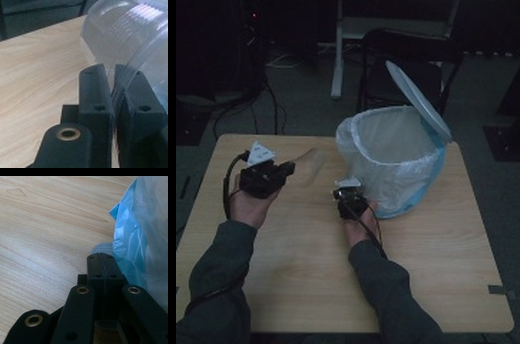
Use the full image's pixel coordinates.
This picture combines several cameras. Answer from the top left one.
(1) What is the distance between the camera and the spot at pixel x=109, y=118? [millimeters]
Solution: around 81mm
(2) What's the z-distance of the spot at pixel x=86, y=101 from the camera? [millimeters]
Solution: around 87mm
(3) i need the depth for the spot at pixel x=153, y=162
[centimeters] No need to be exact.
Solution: around 8cm
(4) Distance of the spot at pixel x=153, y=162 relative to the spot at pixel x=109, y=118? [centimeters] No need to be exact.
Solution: around 2cm
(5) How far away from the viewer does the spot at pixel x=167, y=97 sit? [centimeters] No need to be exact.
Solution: around 19cm
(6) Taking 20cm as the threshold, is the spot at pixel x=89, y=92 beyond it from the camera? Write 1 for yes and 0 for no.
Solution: 0
